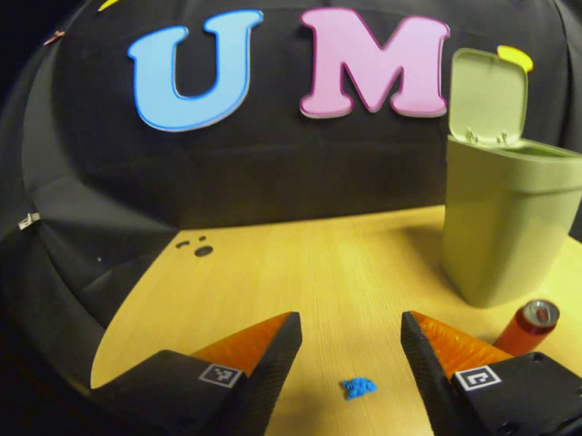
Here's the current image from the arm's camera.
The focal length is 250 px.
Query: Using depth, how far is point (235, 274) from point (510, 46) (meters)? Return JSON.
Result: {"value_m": 0.907}
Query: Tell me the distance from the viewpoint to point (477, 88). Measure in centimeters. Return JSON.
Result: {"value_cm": 28.0}
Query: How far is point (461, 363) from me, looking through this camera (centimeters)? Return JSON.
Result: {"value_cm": 6.8}
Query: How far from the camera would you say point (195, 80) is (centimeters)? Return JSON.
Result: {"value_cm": 40.2}
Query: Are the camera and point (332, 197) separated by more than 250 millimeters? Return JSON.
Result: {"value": true}
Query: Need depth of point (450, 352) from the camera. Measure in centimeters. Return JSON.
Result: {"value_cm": 7.9}
